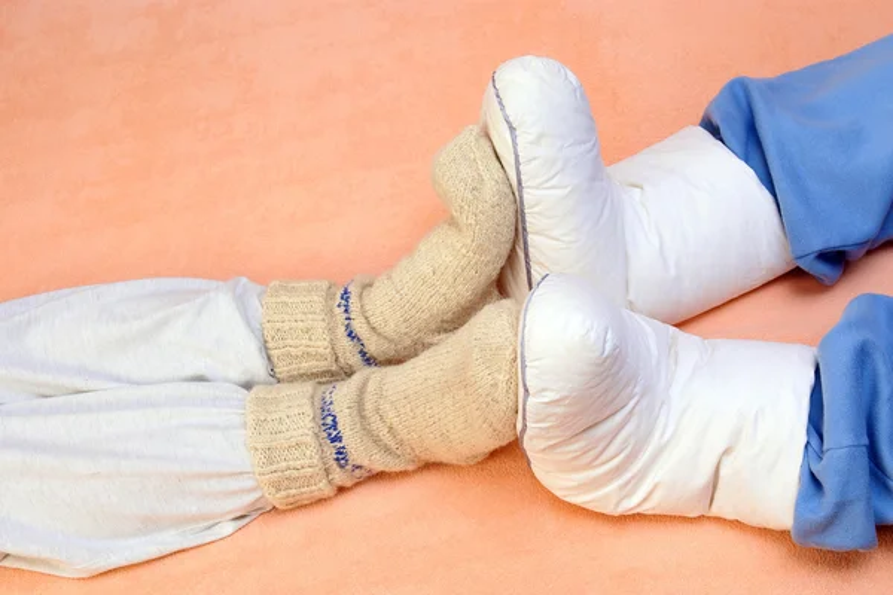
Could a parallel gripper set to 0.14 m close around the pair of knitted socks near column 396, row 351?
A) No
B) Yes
A) No

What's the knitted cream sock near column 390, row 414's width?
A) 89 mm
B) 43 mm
A) 89 mm

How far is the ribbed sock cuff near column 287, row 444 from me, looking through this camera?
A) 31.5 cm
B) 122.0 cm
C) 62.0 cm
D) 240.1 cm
B) 122.0 cm

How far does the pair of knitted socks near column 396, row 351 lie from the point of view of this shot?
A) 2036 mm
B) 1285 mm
B) 1285 mm

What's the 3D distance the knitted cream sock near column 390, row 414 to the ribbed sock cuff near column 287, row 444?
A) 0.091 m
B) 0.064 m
A) 0.091 m

